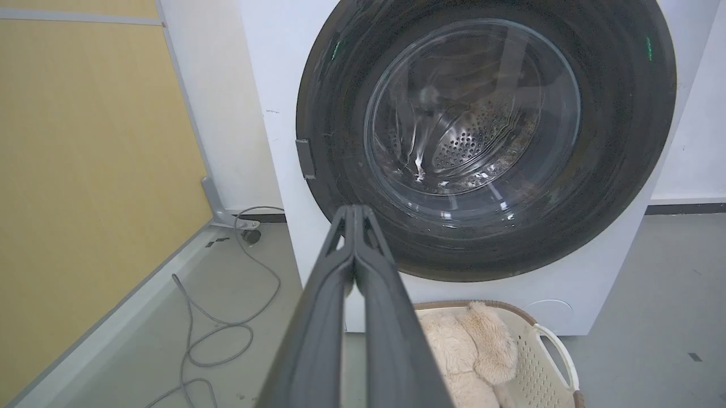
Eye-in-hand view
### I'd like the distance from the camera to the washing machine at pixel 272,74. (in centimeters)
Roughly 39.5cm.

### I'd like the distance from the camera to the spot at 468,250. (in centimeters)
Roughly 46.4cm.

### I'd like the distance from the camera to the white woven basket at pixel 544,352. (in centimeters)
Roughly 45.5cm.

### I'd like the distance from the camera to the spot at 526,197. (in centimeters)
Roughly 44.5cm.

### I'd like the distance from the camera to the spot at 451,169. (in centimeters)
Roughly 48.0cm.

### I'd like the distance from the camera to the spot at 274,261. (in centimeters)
Roughly 97.8cm.

